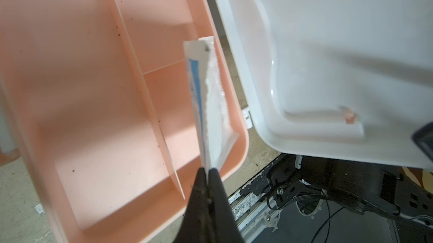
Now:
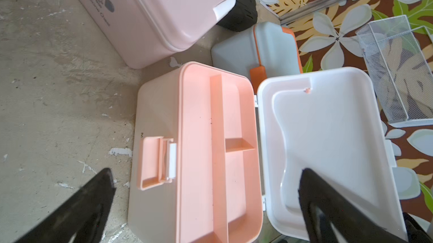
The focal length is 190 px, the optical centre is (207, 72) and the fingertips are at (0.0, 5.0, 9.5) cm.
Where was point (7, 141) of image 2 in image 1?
out of view
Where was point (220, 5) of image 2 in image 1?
out of view
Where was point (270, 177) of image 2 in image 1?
[254, 78]
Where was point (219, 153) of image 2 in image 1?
[138, 78]
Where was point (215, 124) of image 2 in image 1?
[121, 34]
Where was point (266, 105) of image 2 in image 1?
out of view
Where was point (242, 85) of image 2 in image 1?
out of view
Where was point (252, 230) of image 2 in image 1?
[235, 158]
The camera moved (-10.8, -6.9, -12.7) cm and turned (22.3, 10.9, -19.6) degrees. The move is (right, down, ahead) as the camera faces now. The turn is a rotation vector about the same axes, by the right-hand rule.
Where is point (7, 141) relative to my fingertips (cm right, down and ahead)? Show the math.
Match in image 1: out of view, so can't triangulate
Depth by eye ≈ 20.7 cm
Right of the camera ≈ -21.9 cm
Down from the camera ≈ 7.0 cm
Offset = (right, down, depth) − fingertips = (-21.9, 7.0, 20.7) − (0.0, 5.0, 9.5) = (-21.9, 2.0, 11.2) cm
Would the fingertips close on that exact spot? no
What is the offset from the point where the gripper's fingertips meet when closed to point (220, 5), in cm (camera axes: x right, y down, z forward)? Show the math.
Match in image 1: out of view, so can't triangulate
Depth by eye ≈ 26.8 cm
Right of the camera ≈ 1.9 cm
Down from the camera ≈ -8.9 cm
Offset = (right, down, depth) − fingertips = (1.9, -8.9, 26.8) − (0.0, 5.0, 9.5) = (1.9, -13.9, 17.3) cm
Would the fingertips close on that exact spot? no
